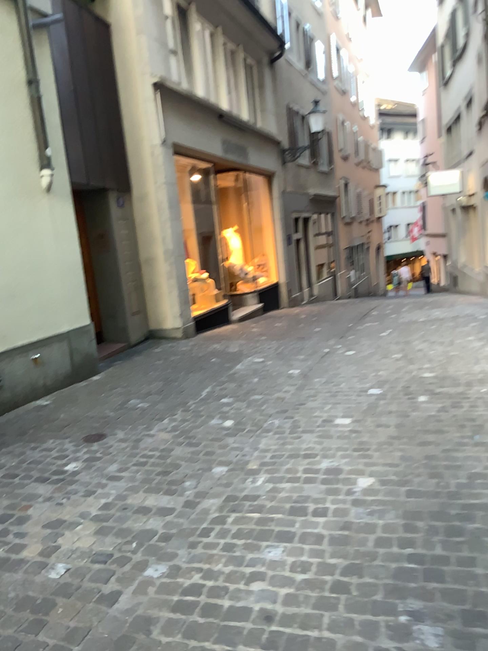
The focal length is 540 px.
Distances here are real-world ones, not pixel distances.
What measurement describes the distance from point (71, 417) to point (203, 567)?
2396 millimetres

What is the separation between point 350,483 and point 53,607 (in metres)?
1.50

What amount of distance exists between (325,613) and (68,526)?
1367 millimetres

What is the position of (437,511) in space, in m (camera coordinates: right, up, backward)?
(0.87, -0.87, -2.44)

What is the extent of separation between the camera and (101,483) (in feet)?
10.2

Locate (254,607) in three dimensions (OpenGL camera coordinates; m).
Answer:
(0.04, -1.04, -1.95)

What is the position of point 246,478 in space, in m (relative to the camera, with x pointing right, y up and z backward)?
(0.02, -0.89, -3.03)

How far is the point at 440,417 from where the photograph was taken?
3.59 m

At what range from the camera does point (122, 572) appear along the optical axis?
225cm

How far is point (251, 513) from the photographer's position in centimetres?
262

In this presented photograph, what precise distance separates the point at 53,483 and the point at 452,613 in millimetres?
2233

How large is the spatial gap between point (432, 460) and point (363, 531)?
2.65 feet

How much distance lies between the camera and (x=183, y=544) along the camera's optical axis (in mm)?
2414

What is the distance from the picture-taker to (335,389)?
14.9 feet

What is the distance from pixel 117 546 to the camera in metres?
2.44

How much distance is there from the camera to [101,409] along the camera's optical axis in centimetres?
444

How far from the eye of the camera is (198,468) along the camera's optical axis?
323 cm
